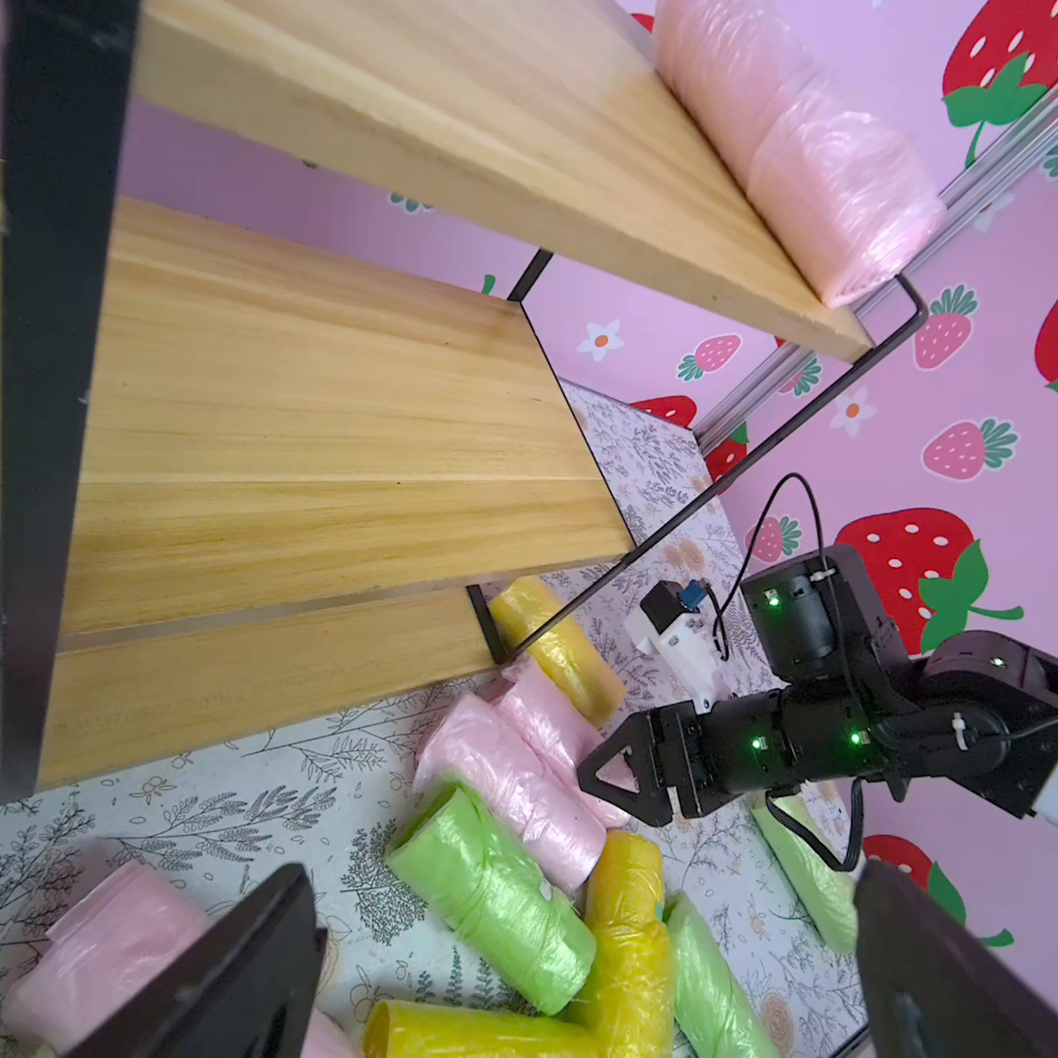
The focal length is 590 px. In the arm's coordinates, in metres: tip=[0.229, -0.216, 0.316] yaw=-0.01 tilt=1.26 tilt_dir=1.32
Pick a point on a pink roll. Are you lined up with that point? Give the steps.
Pink roll: at (826, 167)
Where the gripper would land, going straight down: (214, 1026)
Error right in the image: about 0.055 m
Error up in the image: about 0.224 m
Image right, in the arm's axes = (cos(yaw), sin(yaw)) = (cos(-0.01), sin(-0.01)) = (1.000, -0.010)
Image up, in the arm's axes = (-sin(yaw), cos(yaw)) = (0.010, 1.000)
Move = error right * image right + error up * image up = 0.055 * (1.000, -0.010) + 0.224 * (0.010, 1.000) = (0.057, 0.223) m
Goal = tip + move = (0.229, -0.216) + (0.057, 0.223) = (0.286, 0.007) m
Distance to move = sqrt(0.057^2 + 0.223^2) = 0.230 m
Lined up (within 0.02 m)? 0.230 >= 0.02, so no
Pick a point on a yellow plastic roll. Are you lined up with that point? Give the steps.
Yellow plastic roll: at (526, 604)
Where the gripper would land, going straight down: (214, 1026)
Error right in the image: about 0.122 m
Error up in the image: about 0.258 m
Image right, in the arm's axes = (cos(yaw), sin(yaw)) = (cos(-0.01), sin(-0.01)) = (1.000, -0.010)
Image up, in the arm's axes = (-sin(yaw), cos(yaw)) = (0.010, 1.000)
Move = error right * image right + error up * image up = 0.122 * (1.000, -0.010) + 0.258 * (0.010, 1.000) = (0.125, 0.257) m
Goal = tip + move = (0.229, -0.216) + (0.125, 0.257) = (0.354, 0.041) m
Distance to move = sqrt(0.125^2 + 0.257^2) = 0.286 m
Lined up (within 0.02 m)? 0.286 >= 0.02, so no
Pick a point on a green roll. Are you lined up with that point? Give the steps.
Green roll: at (456, 853)
Where the gripper would land, going straight down: (214, 1026)
Error right in the image: about 0.090 m
Error up in the image: about 0.077 m
Image right, in the arm's axes = (cos(yaw), sin(yaw)) = (cos(-0.01), sin(-0.01)) = (1.000, -0.010)
Image up, in the arm's axes = (-sin(yaw), cos(yaw)) = (0.010, 1.000)
Move = error right * image right + error up * image up = 0.090 * (1.000, -0.010) + 0.077 * (0.010, 1.000) = (0.091, 0.076) m
Goal = tip + move = (0.229, -0.216) + (0.091, 0.076) = (0.320, -0.140) m
Distance to move = sqrt(0.091^2 + 0.076^2) = 0.119 m
Lined up (within 0.02 m)? 0.119 >= 0.02, so no
